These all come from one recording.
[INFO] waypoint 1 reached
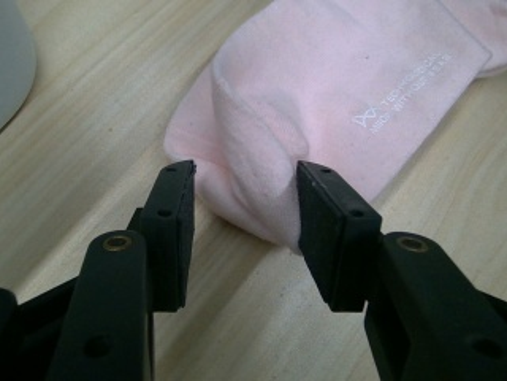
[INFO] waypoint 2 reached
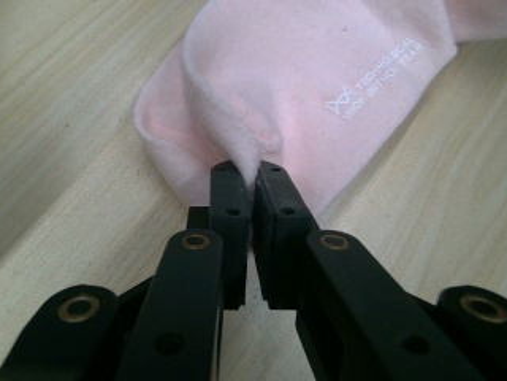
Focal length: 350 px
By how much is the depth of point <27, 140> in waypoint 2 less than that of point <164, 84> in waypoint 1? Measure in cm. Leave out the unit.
2.3
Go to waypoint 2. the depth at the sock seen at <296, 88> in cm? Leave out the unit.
11.8
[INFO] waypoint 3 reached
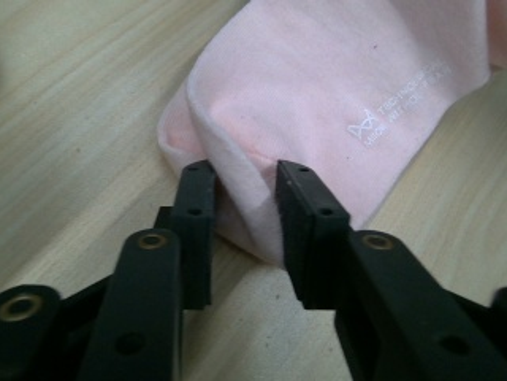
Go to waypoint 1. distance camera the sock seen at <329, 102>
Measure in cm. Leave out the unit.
12.4
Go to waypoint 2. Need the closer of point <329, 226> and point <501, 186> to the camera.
point <329, 226>
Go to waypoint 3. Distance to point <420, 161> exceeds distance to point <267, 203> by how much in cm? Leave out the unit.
5.2
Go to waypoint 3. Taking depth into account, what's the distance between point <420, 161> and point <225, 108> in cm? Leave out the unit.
8.7
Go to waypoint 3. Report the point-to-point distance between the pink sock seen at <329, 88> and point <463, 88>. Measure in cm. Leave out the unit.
6.0
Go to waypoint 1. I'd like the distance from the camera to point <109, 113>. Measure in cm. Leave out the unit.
12.5
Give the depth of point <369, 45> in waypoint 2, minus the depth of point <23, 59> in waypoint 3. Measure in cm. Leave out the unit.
2.1
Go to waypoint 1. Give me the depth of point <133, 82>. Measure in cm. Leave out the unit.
12.9
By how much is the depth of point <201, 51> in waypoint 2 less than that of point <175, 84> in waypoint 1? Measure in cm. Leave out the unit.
2.5
